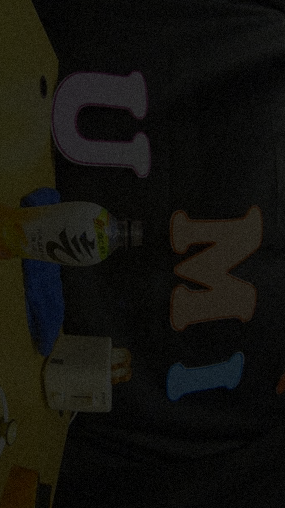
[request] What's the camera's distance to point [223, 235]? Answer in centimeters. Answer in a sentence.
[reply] In camera coordinates, point [223, 235] has a depth of 72.3 cm.
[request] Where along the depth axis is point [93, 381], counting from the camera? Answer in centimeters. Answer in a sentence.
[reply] The z-distance from the camera to point [93, 381] is 51.4 cm.
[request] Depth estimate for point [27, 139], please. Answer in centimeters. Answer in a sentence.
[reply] The camera is separated from point [27, 139] by 41.6 cm.
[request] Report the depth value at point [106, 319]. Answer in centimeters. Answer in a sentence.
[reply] From the viewpoint of this photo, point [106, 319] is 75.2 cm away.
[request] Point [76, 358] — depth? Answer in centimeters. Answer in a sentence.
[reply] The camera is separated from point [76, 358] by 57.2 cm.
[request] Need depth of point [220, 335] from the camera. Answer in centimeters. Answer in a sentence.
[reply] In camera coordinates, point [220, 335] has a depth of 81.0 cm.
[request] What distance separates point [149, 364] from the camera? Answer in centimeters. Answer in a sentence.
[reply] The estimated depth of point [149, 364] from the camera is 81.0 cm.
